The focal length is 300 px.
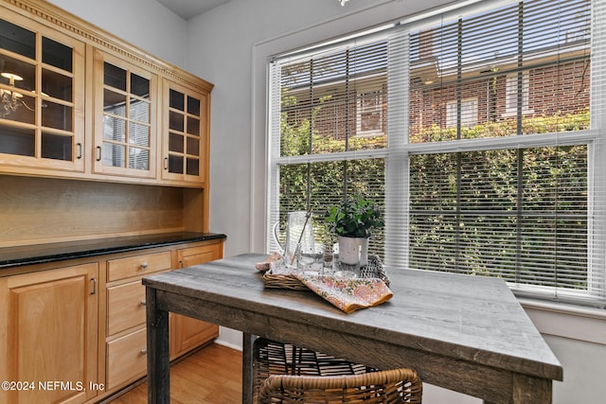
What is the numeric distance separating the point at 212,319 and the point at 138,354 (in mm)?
1306

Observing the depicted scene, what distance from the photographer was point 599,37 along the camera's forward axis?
144 cm

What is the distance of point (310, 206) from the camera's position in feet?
7.47

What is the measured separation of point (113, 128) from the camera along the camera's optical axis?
202 cm

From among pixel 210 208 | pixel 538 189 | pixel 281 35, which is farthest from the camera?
pixel 210 208

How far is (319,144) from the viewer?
7.32 feet

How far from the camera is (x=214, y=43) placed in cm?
273

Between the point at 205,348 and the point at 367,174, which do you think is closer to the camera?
the point at 367,174

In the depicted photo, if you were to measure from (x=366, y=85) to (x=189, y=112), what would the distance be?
150 cm

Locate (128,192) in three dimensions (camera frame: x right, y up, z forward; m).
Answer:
(-1.43, 0.08, 2.49)

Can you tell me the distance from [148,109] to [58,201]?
870 mm

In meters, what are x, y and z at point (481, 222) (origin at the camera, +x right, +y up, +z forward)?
(1.01, -0.12, 1.71)

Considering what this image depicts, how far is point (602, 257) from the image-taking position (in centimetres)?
143

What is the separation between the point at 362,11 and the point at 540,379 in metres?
2.15

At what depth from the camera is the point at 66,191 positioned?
2.10m

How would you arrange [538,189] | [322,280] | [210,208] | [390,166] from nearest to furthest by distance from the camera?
[322,280]
[538,189]
[390,166]
[210,208]

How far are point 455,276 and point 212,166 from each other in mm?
2151

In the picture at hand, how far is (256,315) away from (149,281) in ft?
1.69

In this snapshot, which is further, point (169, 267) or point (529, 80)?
point (169, 267)

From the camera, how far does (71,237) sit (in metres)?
2.11

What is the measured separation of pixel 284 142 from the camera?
7.87ft

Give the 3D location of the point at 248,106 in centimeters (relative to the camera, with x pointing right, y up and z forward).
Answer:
(-46, 80, 254)

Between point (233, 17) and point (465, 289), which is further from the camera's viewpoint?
point (233, 17)
